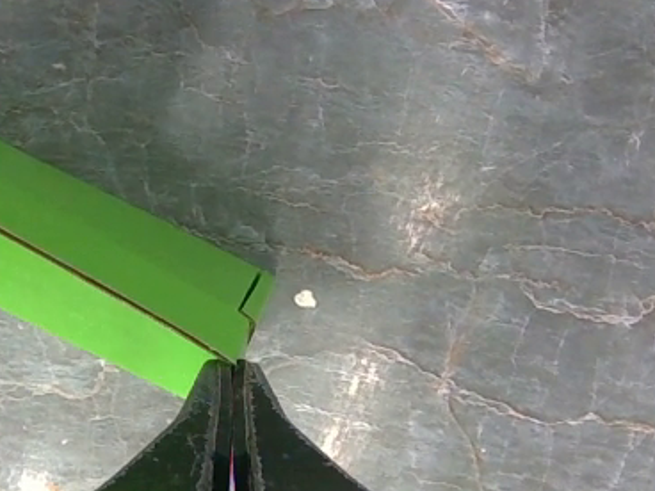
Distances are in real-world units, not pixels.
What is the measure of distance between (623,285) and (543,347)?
31mm

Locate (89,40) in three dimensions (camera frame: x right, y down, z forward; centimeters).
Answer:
(-7.7, -6.6, 22.1)

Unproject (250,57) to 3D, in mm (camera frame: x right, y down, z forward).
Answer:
(-25, -59, 221)

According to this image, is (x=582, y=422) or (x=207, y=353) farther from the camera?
(x=582, y=422)

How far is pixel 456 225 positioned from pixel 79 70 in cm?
13.2

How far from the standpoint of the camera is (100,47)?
0.22 m

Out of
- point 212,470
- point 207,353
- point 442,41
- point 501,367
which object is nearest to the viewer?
point 212,470

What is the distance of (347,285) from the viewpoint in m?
0.24

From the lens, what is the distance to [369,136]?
22.6 cm

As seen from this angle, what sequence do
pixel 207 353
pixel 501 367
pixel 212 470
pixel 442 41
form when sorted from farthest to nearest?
pixel 501 367 → pixel 442 41 → pixel 207 353 → pixel 212 470

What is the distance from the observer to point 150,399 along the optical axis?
248 millimetres

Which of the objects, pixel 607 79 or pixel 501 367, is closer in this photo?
pixel 607 79

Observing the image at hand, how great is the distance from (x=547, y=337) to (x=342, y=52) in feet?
0.37

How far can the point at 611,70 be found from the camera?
22.0 cm

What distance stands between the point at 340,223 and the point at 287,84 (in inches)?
1.87

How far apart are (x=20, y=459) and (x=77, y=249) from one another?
0.489 feet

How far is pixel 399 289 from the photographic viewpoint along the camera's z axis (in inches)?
9.31

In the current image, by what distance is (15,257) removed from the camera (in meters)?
0.15

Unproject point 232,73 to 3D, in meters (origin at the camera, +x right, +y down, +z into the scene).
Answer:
(-0.031, -0.054, 0.222)

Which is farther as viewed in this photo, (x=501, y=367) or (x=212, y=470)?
(x=501, y=367)

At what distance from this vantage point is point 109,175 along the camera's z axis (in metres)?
0.23

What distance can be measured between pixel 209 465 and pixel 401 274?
153 millimetres

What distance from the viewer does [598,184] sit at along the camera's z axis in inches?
8.95
